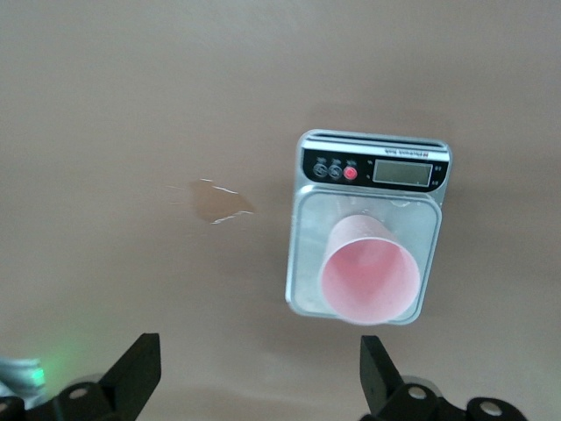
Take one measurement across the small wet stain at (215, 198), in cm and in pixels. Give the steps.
Physical size ≈ 5.4 cm
Edges: (193, 205), (238, 193)
Apparent size = √((238 − 193)² + (205 − 193)²) = 47 px
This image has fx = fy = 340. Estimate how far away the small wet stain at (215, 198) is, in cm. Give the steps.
Depth = focal length × physical size / apparent size = 340 × 5.4 / 47 = 39.1 cm
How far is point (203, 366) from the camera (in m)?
0.463
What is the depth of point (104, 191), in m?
0.385
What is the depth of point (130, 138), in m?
0.360
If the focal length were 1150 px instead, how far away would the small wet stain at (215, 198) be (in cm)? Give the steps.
Depth = focal length × physical size / apparent size = 1150 × 5.4 / 47 = 132.1 cm
